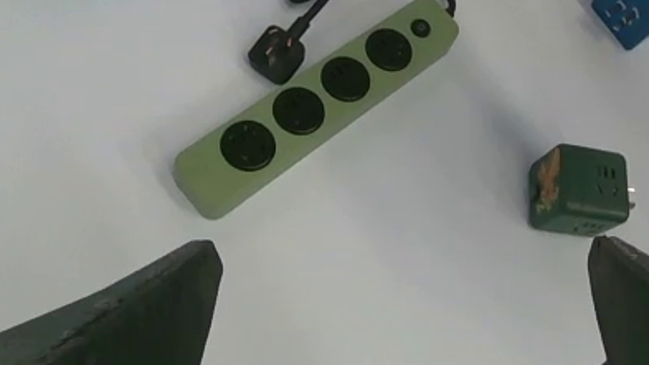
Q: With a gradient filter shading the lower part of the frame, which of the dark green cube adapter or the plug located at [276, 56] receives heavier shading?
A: the dark green cube adapter
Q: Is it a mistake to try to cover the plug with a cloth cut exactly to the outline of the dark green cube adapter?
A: no
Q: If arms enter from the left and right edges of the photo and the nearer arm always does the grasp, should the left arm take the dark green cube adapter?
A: no
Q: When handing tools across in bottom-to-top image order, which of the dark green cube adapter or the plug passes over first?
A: the dark green cube adapter
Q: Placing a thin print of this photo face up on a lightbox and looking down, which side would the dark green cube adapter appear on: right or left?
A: right
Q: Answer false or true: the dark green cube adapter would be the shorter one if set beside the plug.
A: false
